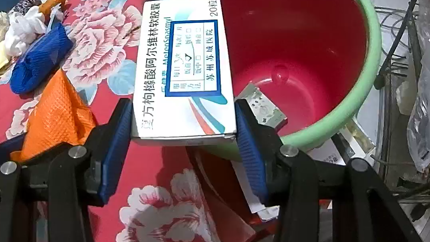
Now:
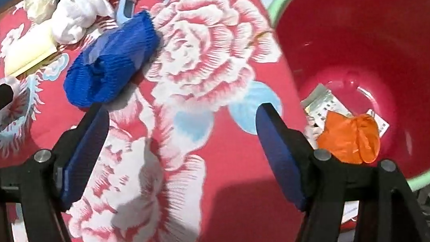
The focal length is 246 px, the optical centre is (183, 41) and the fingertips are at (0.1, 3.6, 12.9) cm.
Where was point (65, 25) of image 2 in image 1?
[13, 41]
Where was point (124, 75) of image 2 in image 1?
[44, 66]
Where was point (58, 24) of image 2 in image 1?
[8, 41]
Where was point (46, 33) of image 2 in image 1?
[0, 50]
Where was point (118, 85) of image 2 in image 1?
[39, 73]
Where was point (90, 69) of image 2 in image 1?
[24, 65]
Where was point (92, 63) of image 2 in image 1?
[24, 60]
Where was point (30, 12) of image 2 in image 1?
out of view
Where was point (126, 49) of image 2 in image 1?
[46, 48]
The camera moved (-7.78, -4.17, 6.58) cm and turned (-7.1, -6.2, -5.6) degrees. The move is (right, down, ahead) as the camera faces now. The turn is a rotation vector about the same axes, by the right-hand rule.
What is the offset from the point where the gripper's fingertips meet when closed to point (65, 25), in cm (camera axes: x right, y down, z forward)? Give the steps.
In image 1: (13, 41)
Lens distortion: too large to triangulate
Estimated depth ~ 23.2 cm
Right of the camera ~ -12.2 cm
Down from the camera ~ -1.6 cm
From the fingertips = (right, down, depth) - fingertips = (-12.2, -1.6, 23.2) - (0.1, 3.6, 12.9) = (-12.3, -5.2, 10.3) cm
If I closed now, would that point be between the fingertips? no
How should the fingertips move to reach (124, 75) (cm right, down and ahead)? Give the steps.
In image 1: (44, 66)
Lens distortion: large, but it mostly cancels out here
Without the rotation = (44, 66) rotated by (7.1, 6.2, 5.6) degrees = (77, 23)
Disparity in y = 23 - 75 = -52 px
Pixels from centre = 23 - 41 = -18 px
Depth = (focal length * move down - pixels from centre * move ahead) / disparity = (246 * (-4.17) - (-18) * 6.58) / (-52) = (-1025.82 - (-118.44)) / (-52) = -907.38 / (-52) = 17.4 cm
Right of the camera = (x - centre x) * depth / focal length = (124 - 183) * 17.4 / 246 = -4.2 cm
Down from the camera = (y - centre y) * depth / focal length = (75 - 41) * 17.4 / 246 = 2.4 cm
From the fingertips = (right, down, depth) - fingertips = (-4.2, 2.4, 17.4) - (0.1, 3.6, 12.9) = (-4.3, -1.2, 4.5) cm
If I closed now, would that point be between the fingertips? no
